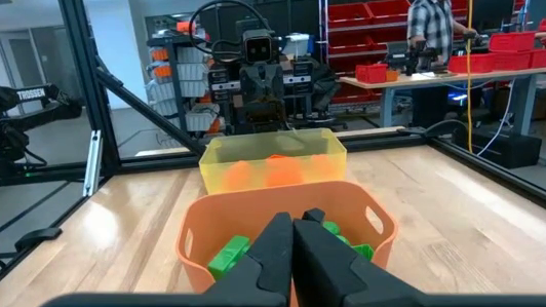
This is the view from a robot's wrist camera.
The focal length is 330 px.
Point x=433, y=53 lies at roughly 270.1 cm from the camera.
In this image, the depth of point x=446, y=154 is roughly 69.7 cm.
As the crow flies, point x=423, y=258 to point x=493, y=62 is 271.9 cm.
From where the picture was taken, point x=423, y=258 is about 37.9 cm away.
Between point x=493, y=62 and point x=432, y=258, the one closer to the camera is point x=432, y=258.
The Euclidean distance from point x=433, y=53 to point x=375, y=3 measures 149.1 cm.
